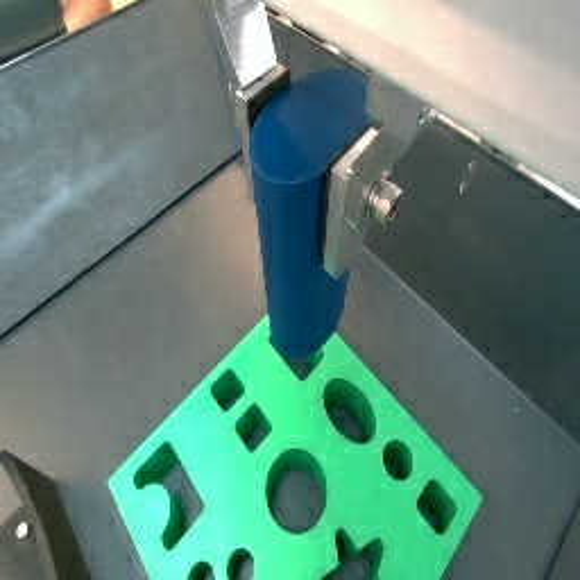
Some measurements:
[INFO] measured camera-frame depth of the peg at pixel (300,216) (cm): 12.1
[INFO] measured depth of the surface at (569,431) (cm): 35.8
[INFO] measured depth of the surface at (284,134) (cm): 12.3
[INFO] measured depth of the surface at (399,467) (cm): 33.3
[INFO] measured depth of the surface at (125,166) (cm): 49.0
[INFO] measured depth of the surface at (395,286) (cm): 44.9
